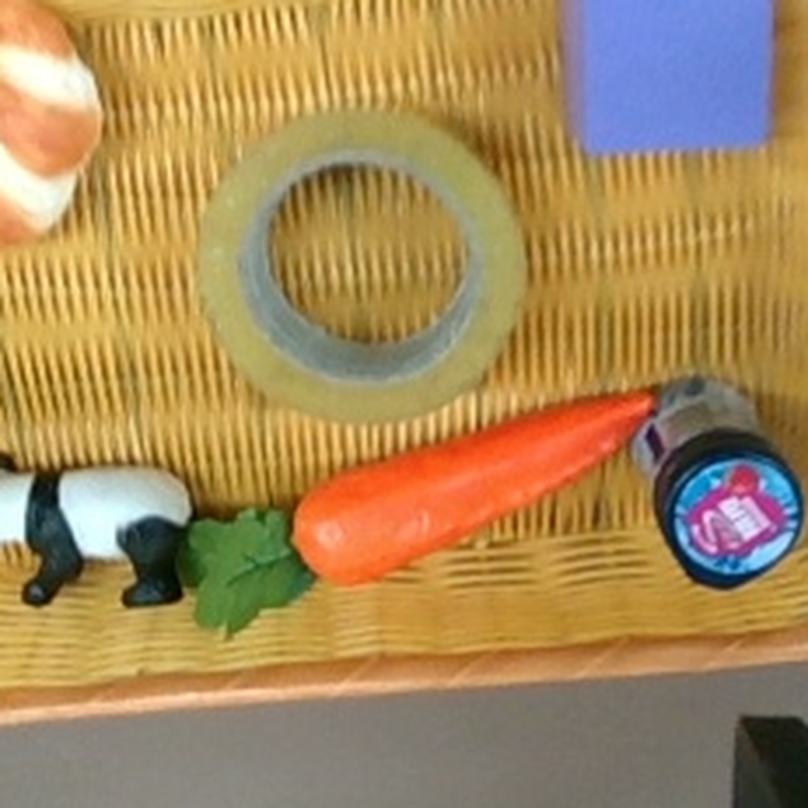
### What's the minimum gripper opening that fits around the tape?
Around 112mm across.

